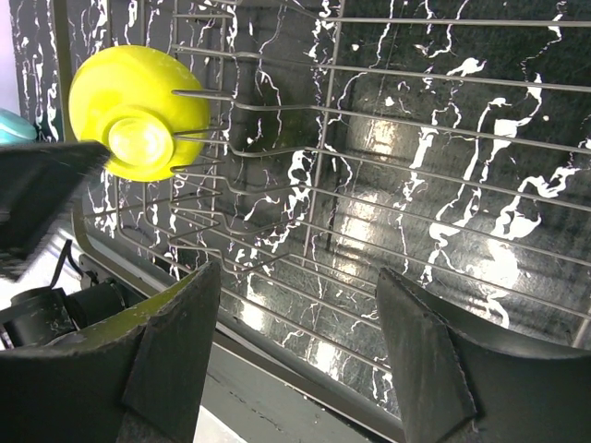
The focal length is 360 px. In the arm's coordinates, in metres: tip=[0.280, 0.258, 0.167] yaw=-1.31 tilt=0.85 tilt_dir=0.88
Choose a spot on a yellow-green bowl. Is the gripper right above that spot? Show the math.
Yellow-green bowl: pixel (126, 108)
Spot straight below the gripper: (407, 214)
Gap right in the picture ≈ -0.169 m
Gap up in the picture ≈ 0.079 m
Picture right, in the arm's axes = (cos(yaw), sin(yaw)) = (cos(-1.31), sin(-1.31)) = (0.258, -0.966)
Picture up, in the arm's axes = (-sin(yaw), cos(yaw)) = (0.966, 0.258)
Move = gap right × picture right + gap up × picture up = -0.169 × (0.258, -0.966) + 0.079 × (0.966, 0.258) = (0.033, 0.184) m
Goal = tip + move = (0.280, 0.258) + (0.033, 0.184) = (0.313, 0.442) m
Length of the move = √(0.033² + 0.184²) = 0.187 m
Lined up (within 0.02 m)? 0.187 ≥ 0.02, so no
